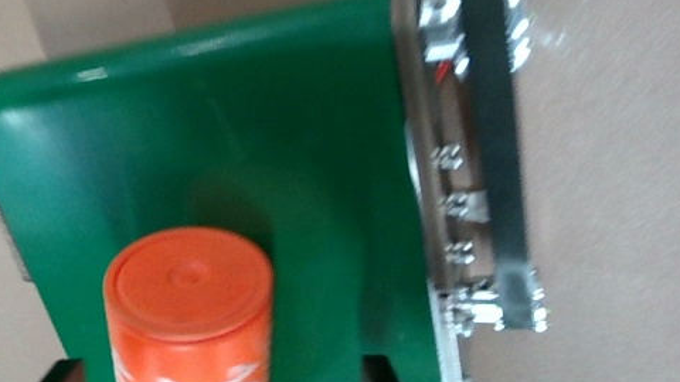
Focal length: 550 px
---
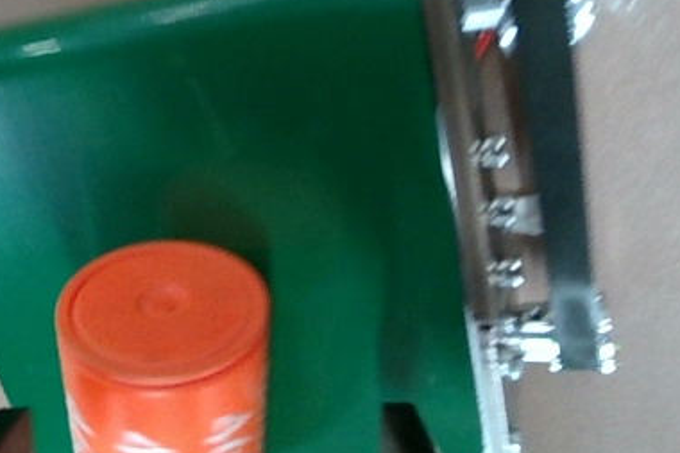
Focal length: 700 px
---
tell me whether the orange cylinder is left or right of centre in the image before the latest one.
Left

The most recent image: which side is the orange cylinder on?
Left

